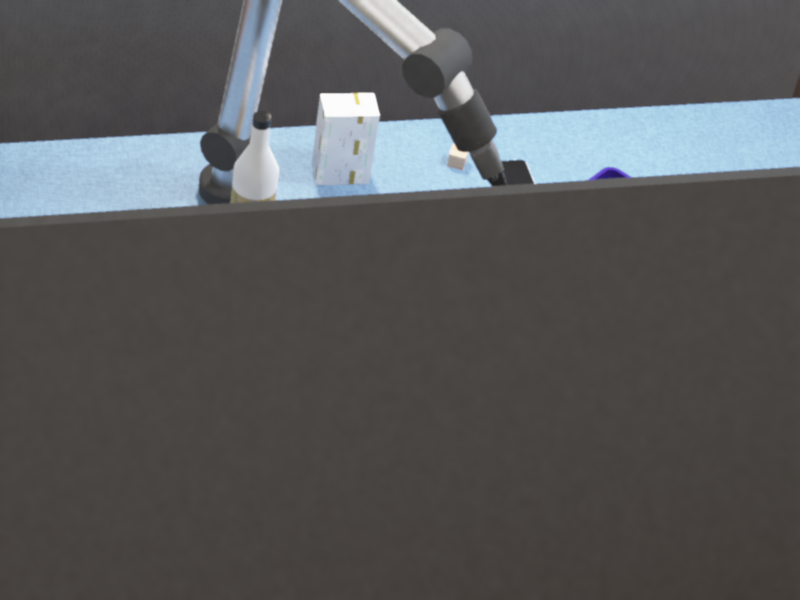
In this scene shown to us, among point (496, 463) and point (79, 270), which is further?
point (496, 463)

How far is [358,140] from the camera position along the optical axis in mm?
4144

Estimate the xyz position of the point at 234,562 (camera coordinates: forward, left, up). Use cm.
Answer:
(389.7, 27.7, -43.9)

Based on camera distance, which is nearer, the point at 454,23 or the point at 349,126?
the point at 349,126

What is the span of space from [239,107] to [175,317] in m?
0.634

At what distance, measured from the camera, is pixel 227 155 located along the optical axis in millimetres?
4039

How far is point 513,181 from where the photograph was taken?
4.265m

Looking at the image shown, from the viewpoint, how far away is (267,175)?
3.905 metres

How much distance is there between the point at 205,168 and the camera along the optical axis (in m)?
4.145

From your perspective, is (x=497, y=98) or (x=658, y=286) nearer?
(x=658, y=286)

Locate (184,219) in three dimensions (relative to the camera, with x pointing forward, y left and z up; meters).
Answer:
(3.323, 0.307, 0.115)

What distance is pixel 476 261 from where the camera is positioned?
11.556 ft

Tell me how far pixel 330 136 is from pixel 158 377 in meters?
0.754

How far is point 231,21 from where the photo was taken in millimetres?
4422

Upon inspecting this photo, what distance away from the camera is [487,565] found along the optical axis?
4.065 m

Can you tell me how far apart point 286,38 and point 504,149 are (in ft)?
1.607

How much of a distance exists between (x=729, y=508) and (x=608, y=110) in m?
0.831

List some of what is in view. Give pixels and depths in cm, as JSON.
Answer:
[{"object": "box", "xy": [345, 139], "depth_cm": 413.7}]
